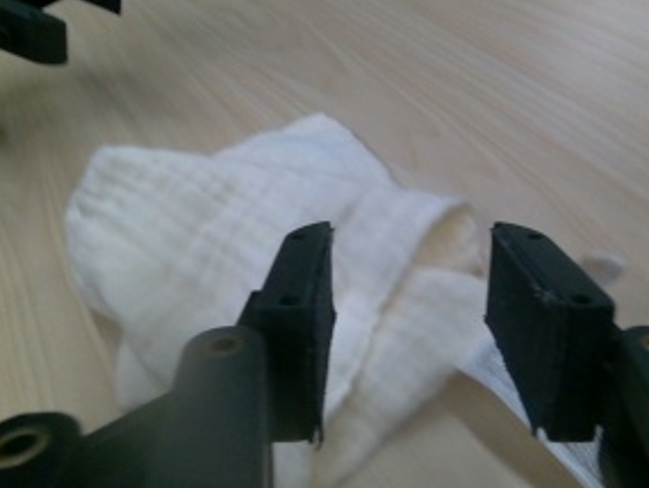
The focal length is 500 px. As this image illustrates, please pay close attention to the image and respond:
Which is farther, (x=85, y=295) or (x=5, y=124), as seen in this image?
(x=5, y=124)

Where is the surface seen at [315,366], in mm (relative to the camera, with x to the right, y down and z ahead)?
(-1, 18, 76)

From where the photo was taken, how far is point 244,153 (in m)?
0.247

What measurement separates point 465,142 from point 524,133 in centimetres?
2.7

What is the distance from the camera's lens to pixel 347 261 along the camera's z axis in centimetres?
19.7

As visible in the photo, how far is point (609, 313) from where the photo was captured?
0.065 meters

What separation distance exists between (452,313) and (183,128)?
0.622ft

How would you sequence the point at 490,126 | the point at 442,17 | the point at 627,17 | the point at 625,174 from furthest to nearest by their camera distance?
the point at 442,17
the point at 627,17
the point at 490,126
the point at 625,174

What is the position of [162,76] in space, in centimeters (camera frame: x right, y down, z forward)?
(-10.3, -10.8, 32.6)

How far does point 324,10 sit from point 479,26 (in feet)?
0.348

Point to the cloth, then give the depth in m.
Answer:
(206, 233), 0.214 m

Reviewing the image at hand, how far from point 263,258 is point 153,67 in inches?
7.96

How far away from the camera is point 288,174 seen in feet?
0.736

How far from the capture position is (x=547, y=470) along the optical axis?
14.2cm

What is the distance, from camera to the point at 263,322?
75 millimetres

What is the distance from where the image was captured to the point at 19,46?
9.29 inches

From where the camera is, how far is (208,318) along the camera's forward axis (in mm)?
197

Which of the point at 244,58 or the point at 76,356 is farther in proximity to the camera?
the point at 244,58
